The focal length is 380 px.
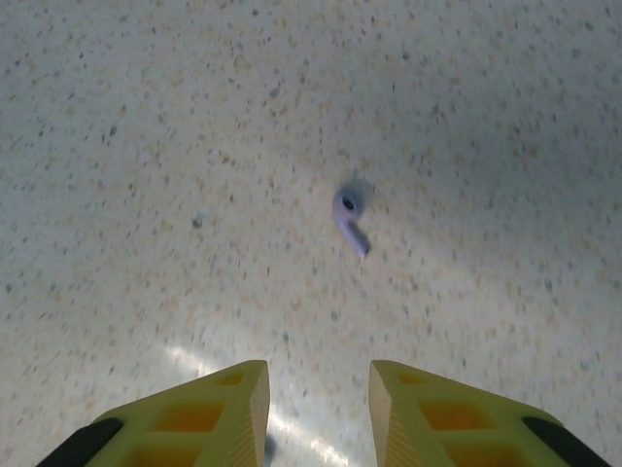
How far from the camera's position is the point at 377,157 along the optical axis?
0.18 meters

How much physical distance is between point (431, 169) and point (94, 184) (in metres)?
0.17

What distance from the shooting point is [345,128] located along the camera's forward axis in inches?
6.99

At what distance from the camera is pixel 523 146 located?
0.17 meters

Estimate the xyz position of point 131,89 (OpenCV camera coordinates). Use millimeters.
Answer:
(-91, -75, 190)

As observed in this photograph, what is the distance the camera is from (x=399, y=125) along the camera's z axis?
0.572 feet

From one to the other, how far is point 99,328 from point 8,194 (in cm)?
8.8

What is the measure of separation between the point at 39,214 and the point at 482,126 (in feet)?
0.75

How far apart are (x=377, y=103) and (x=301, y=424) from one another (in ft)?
0.52

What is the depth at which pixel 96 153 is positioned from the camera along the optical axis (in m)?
0.20

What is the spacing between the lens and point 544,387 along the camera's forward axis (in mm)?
173

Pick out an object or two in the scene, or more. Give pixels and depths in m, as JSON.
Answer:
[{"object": "table", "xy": [146, 146], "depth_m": 0.191}, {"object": "loose purple bud", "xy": [350, 219], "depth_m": 0.173}]

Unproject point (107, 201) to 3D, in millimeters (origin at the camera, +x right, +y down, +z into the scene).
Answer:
(-106, -18, 196)

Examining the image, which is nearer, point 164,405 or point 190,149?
point 164,405

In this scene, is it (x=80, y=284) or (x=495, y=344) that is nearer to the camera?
(x=495, y=344)

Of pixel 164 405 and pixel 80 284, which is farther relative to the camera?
pixel 80 284

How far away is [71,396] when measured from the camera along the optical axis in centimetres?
20.5

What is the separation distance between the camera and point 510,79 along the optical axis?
167mm
